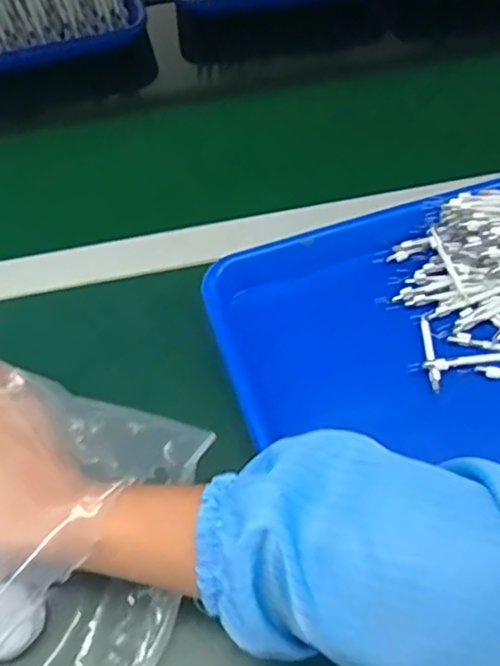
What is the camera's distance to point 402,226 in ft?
1.54

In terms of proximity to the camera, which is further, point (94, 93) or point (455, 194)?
point (94, 93)

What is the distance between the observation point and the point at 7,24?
0.64 metres

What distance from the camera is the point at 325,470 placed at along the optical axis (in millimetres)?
276

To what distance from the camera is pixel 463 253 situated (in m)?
0.45

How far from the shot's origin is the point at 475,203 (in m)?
0.46

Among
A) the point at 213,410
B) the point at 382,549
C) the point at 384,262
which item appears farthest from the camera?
the point at 384,262

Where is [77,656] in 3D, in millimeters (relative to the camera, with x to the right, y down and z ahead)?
(-92, 173, 353)

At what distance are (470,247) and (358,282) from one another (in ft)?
0.27

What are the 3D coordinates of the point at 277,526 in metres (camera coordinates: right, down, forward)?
(0.011, 0.075, 0.257)

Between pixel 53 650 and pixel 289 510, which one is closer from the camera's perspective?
pixel 289 510

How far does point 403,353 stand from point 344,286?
6.5cm

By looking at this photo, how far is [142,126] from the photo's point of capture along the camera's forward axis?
717mm

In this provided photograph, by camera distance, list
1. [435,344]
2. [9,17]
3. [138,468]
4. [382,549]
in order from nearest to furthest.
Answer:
[382,549], [138,468], [435,344], [9,17]

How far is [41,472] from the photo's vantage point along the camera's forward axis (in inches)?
13.03

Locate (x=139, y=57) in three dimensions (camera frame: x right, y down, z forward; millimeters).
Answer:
(-119, -297, 677)

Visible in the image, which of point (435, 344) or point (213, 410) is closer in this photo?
point (213, 410)

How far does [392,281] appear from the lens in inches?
18.26

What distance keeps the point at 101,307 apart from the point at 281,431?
0.588 ft

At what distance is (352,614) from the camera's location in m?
0.25

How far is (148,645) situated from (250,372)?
0.532 ft

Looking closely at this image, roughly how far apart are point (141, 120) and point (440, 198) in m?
0.39

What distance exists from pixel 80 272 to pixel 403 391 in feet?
0.89
